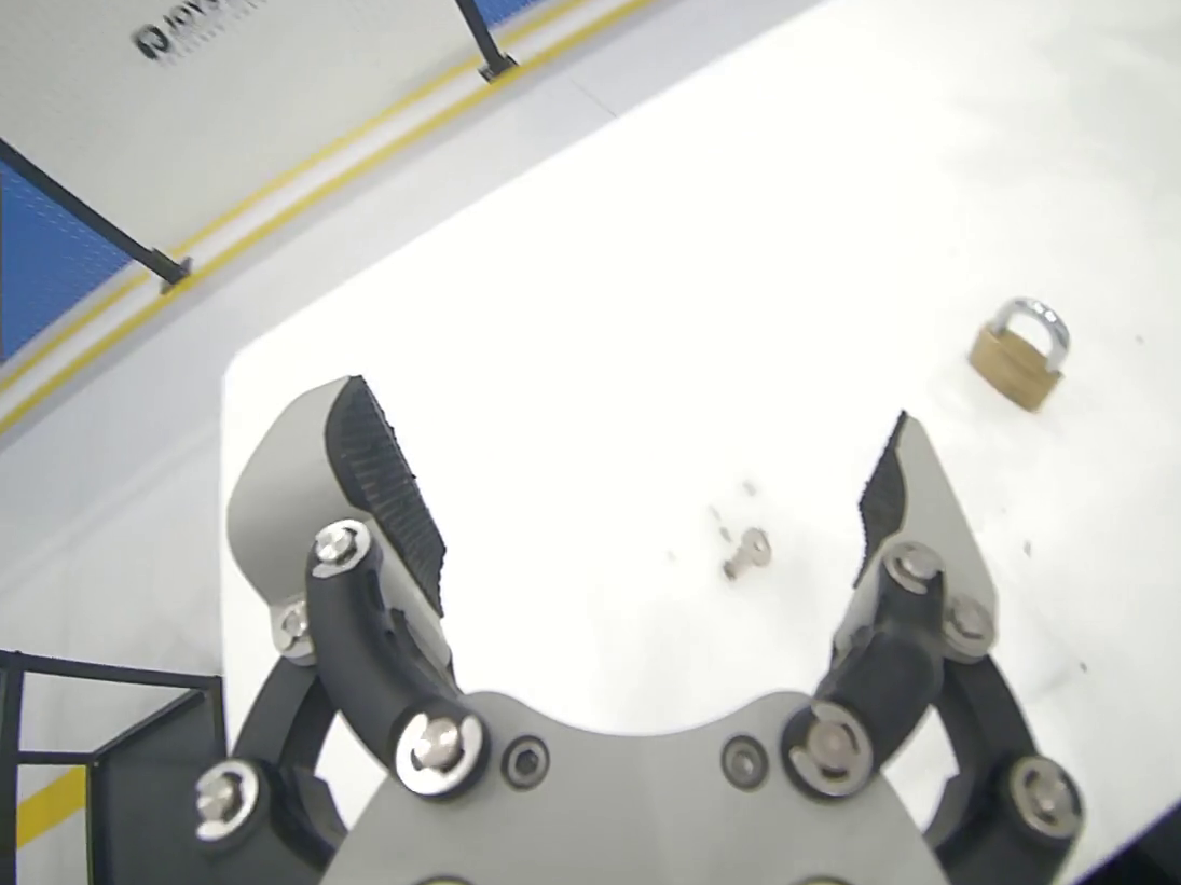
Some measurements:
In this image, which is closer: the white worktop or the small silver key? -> small silver key
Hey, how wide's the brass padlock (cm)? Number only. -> 4.2
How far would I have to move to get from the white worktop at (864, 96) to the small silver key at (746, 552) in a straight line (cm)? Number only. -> 38.7
